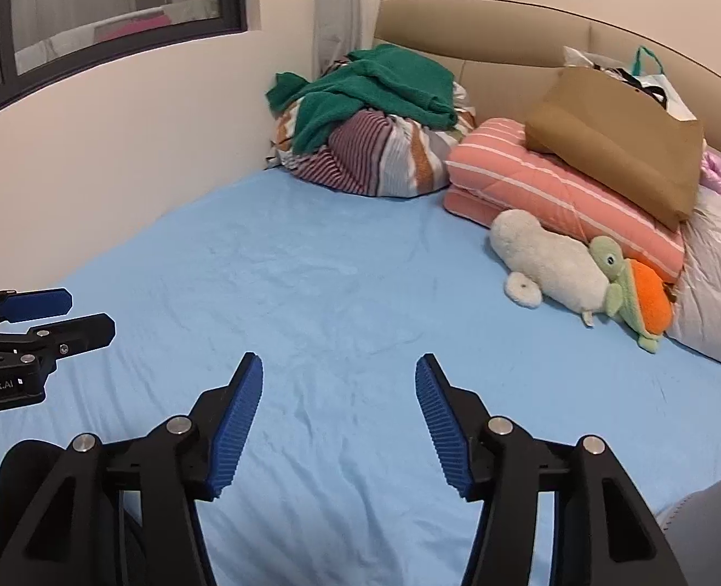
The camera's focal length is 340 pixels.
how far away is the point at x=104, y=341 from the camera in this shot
The depth is 14.2 centimetres.
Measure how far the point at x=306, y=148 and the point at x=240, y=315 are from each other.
About 54.8 centimetres apart.
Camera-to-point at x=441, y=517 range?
The point at x=441, y=517 sits about 31.6 centimetres away.
